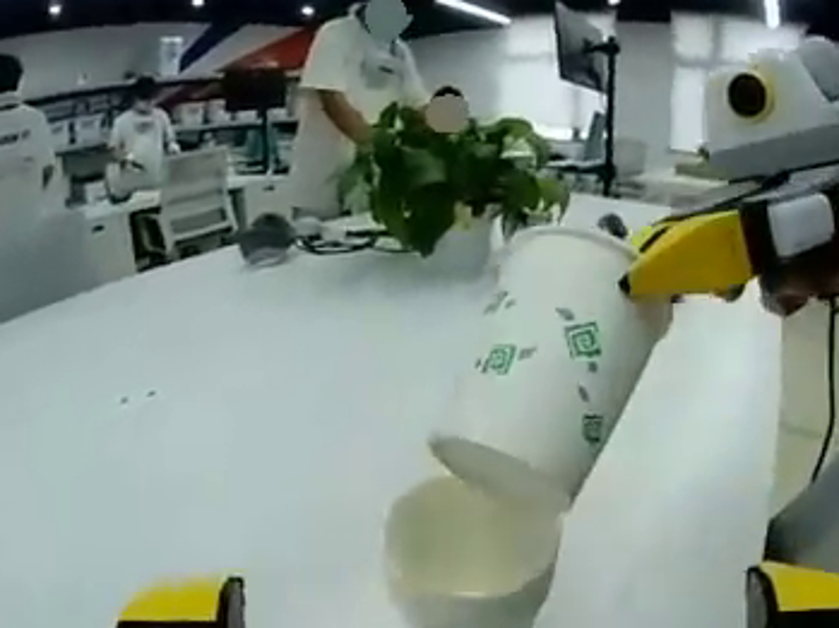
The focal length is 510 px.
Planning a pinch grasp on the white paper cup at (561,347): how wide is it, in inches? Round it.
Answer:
Approximately 2 in.
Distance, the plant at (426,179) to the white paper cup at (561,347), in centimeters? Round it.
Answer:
Approximately 66 cm.
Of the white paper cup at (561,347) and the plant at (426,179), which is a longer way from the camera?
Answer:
The plant.
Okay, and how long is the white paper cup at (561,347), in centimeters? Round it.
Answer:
Approximately 9 cm.
